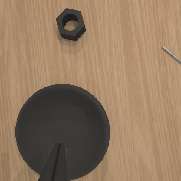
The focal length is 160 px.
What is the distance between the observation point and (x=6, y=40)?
0.26 m

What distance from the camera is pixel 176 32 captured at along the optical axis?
0.25 metres

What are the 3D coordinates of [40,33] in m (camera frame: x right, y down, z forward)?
(-0.080, -0.092, 0.255)

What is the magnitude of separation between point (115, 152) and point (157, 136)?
0.217 feet

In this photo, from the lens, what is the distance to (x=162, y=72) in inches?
9.68

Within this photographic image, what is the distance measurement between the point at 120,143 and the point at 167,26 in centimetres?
19.1

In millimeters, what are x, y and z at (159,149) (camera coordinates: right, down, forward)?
(101, 86, 241)

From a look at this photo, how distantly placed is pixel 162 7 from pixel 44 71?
20.6cm

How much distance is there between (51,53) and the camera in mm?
253

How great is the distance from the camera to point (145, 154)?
9.48 inches

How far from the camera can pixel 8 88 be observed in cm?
25.3

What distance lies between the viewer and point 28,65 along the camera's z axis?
0.25m

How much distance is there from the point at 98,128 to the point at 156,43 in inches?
6.11

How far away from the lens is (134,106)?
0.24 m

